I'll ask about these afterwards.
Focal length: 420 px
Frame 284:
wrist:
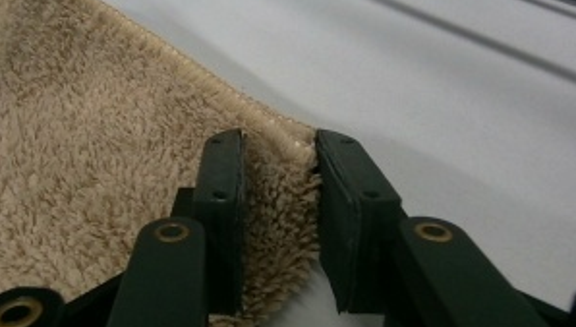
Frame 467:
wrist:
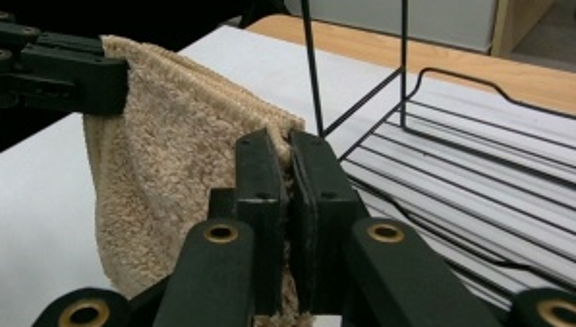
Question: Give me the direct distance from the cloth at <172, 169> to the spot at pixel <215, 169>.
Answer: Somewhere around 2.4 cm.

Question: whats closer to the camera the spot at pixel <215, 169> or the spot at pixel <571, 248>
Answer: The spot at pixel <215, 169>, by the look of it.

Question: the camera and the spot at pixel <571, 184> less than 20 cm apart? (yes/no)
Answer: No

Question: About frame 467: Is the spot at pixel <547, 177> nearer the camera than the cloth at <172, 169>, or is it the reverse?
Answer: The cloth at <172, 169> is nearer the lens.

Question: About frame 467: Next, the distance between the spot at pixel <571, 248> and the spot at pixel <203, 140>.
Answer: About 25.5 cm.

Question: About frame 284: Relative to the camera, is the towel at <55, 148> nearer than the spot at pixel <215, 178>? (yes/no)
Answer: No

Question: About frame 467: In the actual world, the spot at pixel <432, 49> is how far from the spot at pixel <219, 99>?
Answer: Straight line: 45.0 cm.

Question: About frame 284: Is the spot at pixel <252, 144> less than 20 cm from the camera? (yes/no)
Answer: Yes

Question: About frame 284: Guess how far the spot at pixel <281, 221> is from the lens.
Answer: Maybe 9.1 cm.

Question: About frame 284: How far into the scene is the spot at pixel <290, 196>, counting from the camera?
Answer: Close to 9.0 cm.

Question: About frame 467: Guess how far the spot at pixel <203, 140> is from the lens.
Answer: Looks like 13.0 cm.

